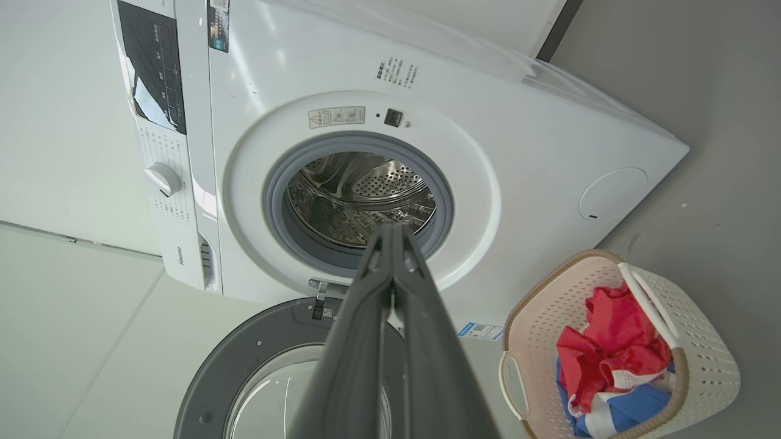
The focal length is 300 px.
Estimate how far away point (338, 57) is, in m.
0.358
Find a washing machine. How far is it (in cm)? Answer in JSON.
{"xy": [340, 119], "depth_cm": 42.9}
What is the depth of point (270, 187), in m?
0.497
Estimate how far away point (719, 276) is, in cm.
39.9
